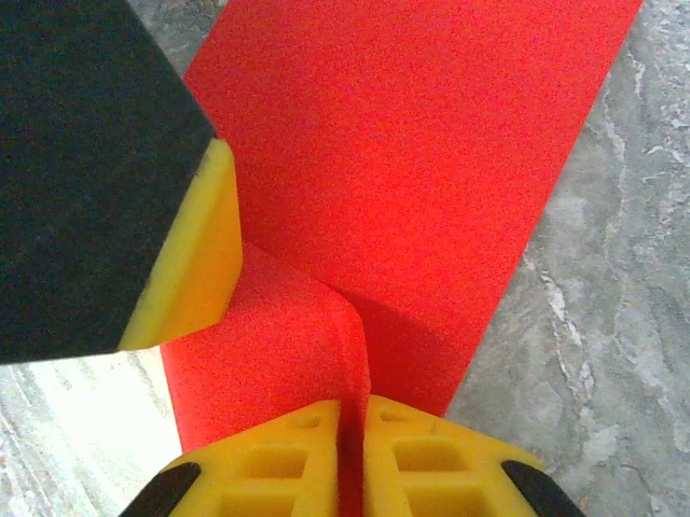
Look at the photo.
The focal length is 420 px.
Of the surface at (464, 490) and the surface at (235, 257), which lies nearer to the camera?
surface at (464, 490)
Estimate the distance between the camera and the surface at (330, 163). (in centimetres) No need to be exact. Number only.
10
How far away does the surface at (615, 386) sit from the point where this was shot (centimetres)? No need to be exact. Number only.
9
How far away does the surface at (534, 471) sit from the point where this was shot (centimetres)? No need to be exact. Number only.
6
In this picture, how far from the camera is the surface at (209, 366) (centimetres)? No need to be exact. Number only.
10
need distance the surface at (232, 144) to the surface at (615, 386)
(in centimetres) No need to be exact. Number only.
11
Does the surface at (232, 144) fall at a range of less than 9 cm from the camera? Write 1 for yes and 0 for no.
0
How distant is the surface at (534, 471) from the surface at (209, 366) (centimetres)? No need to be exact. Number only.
7
